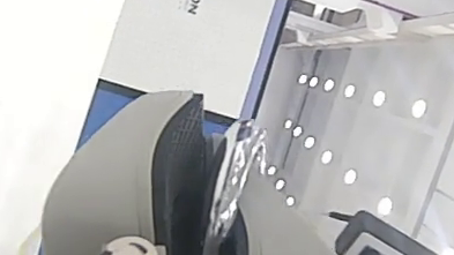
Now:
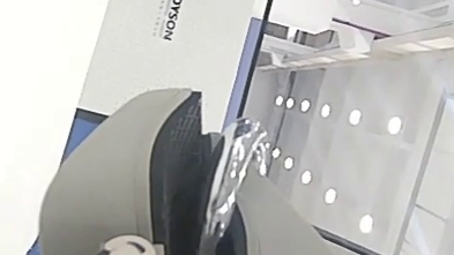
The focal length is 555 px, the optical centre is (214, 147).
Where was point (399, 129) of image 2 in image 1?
[423, 113]
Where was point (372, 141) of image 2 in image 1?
[395, 123]
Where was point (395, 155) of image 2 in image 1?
[418, 138]
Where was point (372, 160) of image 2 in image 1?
[394, 143]
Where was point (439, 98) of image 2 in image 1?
out of view
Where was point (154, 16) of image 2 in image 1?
out of view
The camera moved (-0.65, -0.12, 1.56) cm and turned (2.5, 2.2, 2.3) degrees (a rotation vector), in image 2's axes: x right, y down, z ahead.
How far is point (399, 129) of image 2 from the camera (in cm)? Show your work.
In image 1: (423, 113)
Lens distortion: small
Without the rotation = (423, 113) rotated by (-2.5, -2.2, -2.3) degrees = (398, 130)
Parallax in x = 398 − 399 = -1 px, too small to triangulate
Estimated depth ≈ 657.6 cm
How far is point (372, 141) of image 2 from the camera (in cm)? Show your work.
In image 1: (395, 123)
Lens distortion: small
Without the rotation = (395, 123) rotated by (-2.5, -2.2, -2.3) degrees = (371, 141)
Parallax in x = 371 − 372 = -1 px, too small to triangulate
Estimated depth ≈ 692.2 cm
